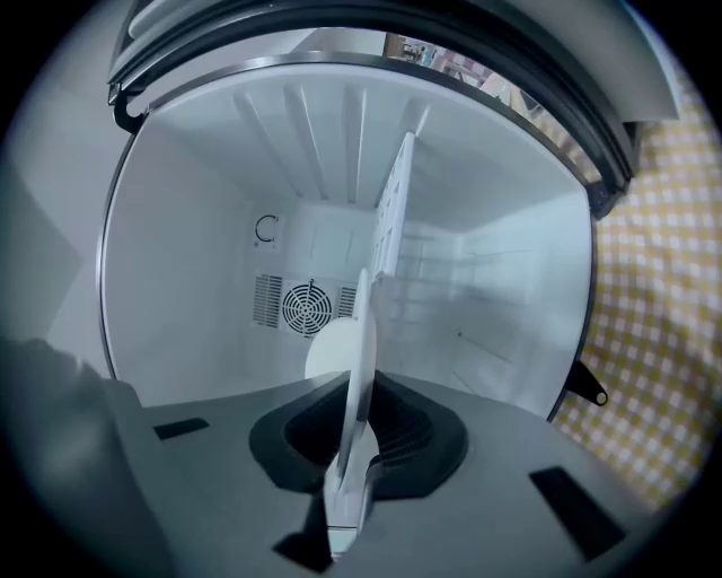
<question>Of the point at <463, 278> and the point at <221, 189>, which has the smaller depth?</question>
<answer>The nearer one is the point at <221, 189>.</answer>
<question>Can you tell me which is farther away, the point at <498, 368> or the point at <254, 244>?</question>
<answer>The point at <254, 244> is farther.</answer>
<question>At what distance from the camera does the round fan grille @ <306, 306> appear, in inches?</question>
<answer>10.5 in from the camera.</answer>
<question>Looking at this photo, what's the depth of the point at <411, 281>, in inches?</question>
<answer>10.9 in.</answer>
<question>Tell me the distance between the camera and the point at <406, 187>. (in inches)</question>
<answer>Approximately 4.0 in.</answer>
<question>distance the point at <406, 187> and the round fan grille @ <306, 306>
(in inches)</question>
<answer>About 8.8 in.</answer>
